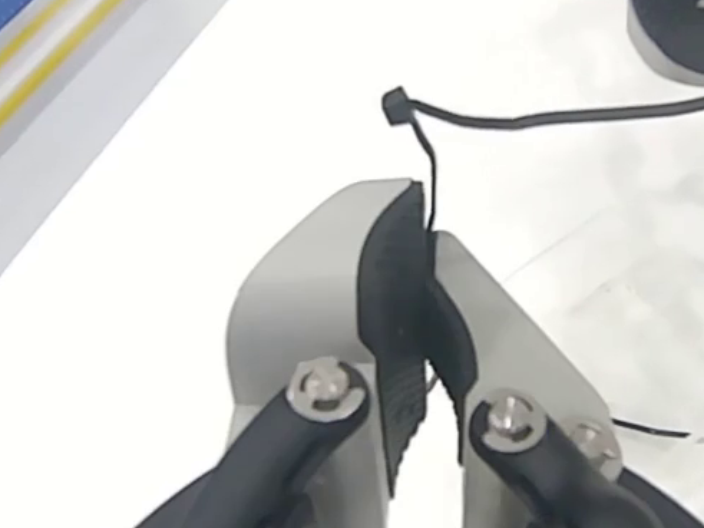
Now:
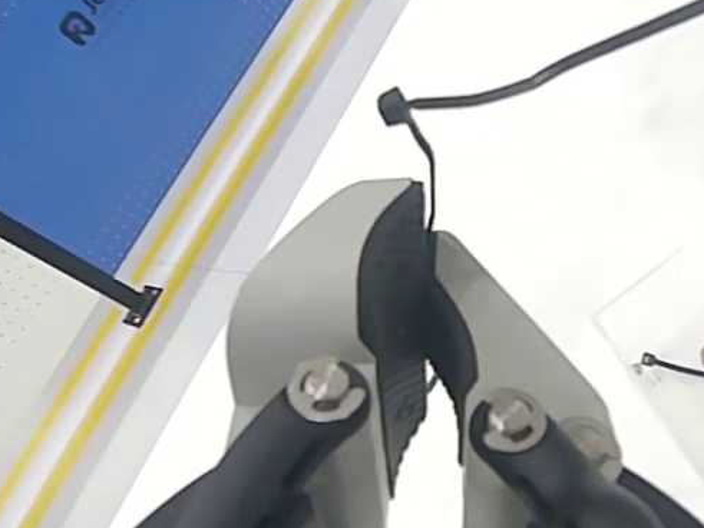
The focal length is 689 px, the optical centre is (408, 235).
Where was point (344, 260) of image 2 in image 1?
moved
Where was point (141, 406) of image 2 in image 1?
out of view
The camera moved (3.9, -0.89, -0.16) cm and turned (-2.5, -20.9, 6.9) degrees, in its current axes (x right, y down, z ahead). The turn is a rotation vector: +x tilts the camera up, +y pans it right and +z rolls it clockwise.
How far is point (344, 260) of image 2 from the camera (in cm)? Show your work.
In image 1: it moved, so can't triangulate
Depth by eye ≈ 10.8 cm
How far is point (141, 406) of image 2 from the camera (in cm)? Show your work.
In image 1: out of view, so can't triangulate
Depth by eye ≈ 184.9 cm
